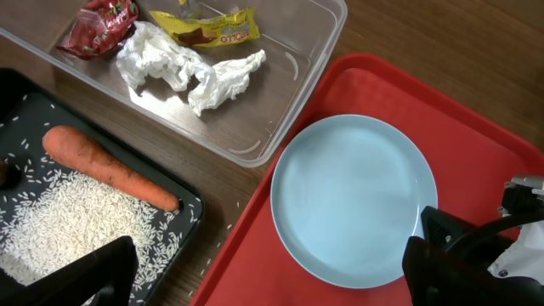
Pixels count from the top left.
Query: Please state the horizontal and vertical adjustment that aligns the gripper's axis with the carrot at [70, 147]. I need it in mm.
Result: Left: 203 mm and down: 43 mm.
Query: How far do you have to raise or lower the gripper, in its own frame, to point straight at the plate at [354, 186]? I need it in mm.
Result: Down: 102 mm.
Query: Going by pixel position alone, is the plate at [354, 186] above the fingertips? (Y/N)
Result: Y.
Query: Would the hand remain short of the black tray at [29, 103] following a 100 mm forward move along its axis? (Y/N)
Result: Y.
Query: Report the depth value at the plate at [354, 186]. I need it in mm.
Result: 319 mm.
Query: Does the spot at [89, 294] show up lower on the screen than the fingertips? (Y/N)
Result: Y.
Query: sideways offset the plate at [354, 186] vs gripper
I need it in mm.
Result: Right: 95 mm.
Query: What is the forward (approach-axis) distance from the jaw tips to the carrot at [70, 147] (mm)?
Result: 179 mm.
